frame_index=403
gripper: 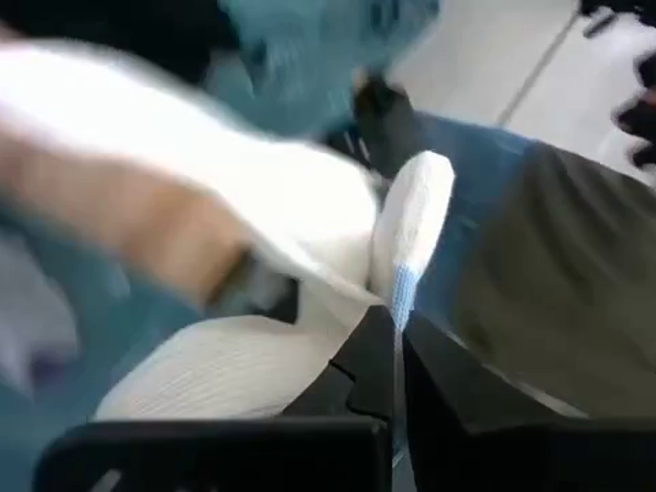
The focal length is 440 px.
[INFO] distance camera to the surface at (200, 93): 310 millimetres
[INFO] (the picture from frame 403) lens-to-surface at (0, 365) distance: 305 millimetres
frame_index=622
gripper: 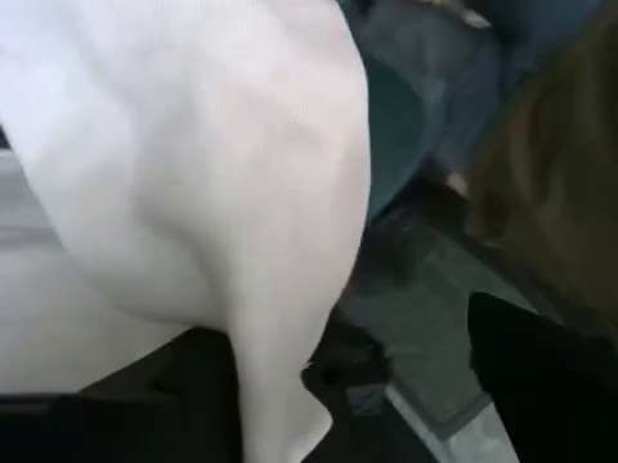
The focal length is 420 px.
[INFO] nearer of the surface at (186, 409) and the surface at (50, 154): the surface at (186, 409)
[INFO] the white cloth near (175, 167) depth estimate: 88 millimetres
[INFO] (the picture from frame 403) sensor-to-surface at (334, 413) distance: 59 millimetres
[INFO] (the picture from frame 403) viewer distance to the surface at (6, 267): 288 millimetres
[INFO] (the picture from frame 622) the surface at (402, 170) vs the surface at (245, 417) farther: the surface at (402, 170)
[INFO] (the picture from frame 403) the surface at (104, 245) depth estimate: 325 millimetres
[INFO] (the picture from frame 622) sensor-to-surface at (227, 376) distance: 76 millimetres
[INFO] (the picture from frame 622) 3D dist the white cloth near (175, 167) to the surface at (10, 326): 86 millimetres
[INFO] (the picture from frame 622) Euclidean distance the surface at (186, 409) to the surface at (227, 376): 15 millimetres
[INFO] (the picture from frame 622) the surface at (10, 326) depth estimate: 130 millimetres
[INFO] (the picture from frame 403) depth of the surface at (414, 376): 80 millimetres
